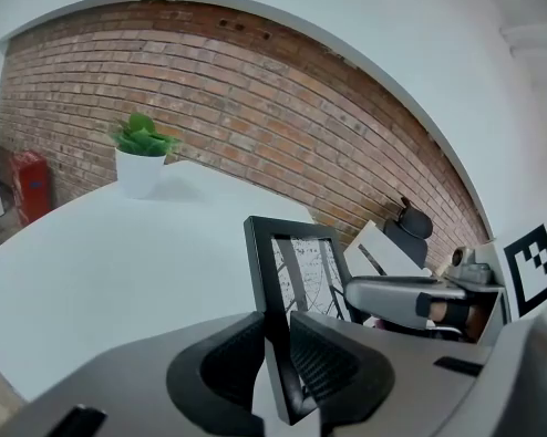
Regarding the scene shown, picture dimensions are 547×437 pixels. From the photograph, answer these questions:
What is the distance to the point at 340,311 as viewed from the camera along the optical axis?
13.8cm

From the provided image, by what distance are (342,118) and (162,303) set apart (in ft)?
2.800

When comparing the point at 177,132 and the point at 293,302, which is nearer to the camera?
the point at 293,302

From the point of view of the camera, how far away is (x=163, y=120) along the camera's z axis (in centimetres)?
60.1

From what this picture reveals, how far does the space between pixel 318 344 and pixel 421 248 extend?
43.65 inches

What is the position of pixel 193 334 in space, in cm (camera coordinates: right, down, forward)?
(-3.9, 5.6, 6.6)

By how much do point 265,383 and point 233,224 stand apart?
1.044 feet

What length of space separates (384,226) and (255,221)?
0.761 meters

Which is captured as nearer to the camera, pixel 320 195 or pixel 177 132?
pixel 177 132

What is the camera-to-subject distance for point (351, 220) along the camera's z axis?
2.876ft

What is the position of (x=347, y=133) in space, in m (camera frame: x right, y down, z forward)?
(0.331, -0.391, 0.683)

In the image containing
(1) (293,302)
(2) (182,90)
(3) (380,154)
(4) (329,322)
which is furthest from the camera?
(3) (380,154)

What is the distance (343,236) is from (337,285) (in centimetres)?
84.2

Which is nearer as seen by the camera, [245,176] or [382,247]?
[382,247]

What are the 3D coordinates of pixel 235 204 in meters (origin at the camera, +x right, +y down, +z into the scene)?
(-0.113, -0.043, 0.489)

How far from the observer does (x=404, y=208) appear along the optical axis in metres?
0.720

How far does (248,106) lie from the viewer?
2.027 ft

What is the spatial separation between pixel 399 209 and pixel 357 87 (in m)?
0.707

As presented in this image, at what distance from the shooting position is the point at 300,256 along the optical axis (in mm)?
140

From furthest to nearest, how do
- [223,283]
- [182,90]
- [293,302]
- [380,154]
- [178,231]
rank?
1. [380,154]
2. [182,90]
3. [178,231]
4. [223,283]
5. [293,302]

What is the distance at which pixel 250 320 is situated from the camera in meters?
0.088

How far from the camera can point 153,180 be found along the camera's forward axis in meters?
0.314

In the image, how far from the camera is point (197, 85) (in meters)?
0.561
